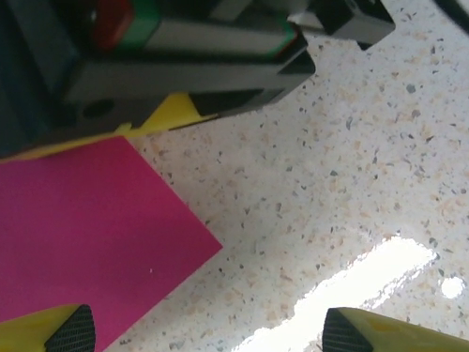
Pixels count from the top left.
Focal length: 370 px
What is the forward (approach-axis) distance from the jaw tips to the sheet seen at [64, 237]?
It's 4.7 cm.
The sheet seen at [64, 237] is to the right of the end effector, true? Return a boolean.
false
